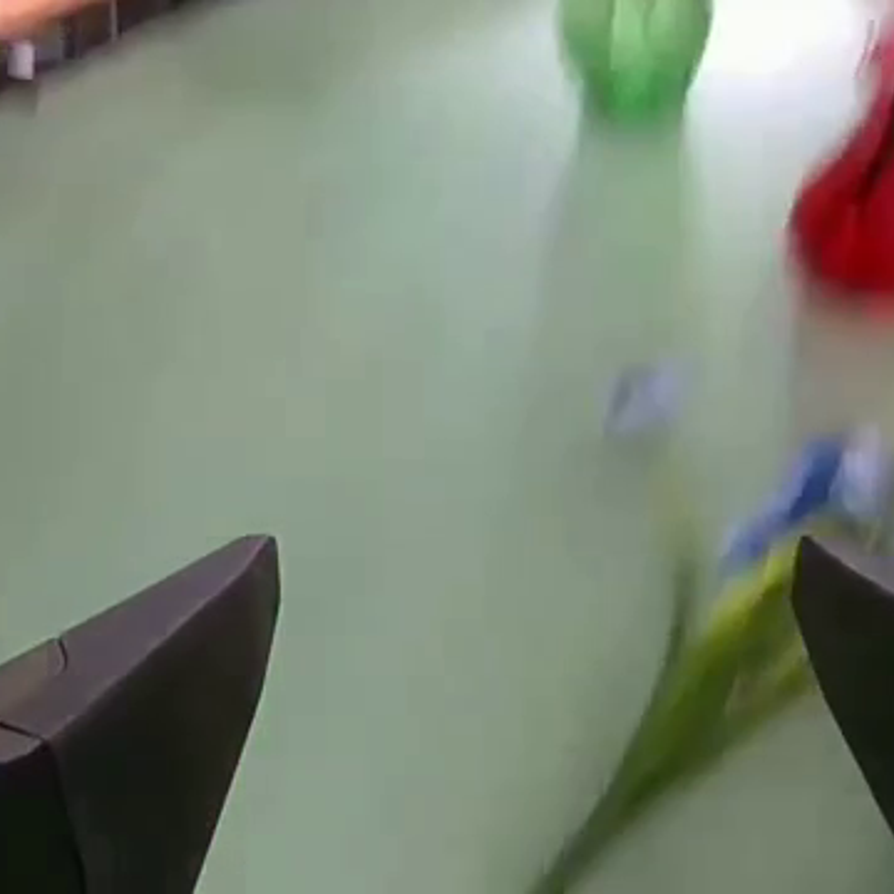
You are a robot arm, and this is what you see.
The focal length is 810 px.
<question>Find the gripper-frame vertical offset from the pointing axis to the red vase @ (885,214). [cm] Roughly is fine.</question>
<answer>Just 3 centimetres up.</answer>
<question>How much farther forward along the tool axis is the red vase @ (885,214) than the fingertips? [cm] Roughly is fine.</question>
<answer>I'd say 20 centimetres.</answer>
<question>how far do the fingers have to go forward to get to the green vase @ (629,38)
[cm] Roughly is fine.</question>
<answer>30 centimetres from the fingertips.</answer>
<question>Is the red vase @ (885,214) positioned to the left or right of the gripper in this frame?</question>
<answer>Right for the red vase @ (885,214).</answer>
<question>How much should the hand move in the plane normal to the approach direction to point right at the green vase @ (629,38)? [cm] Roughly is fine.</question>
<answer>The gripper should go 5 centimetres to the right and 10 centimetres up.</answer>
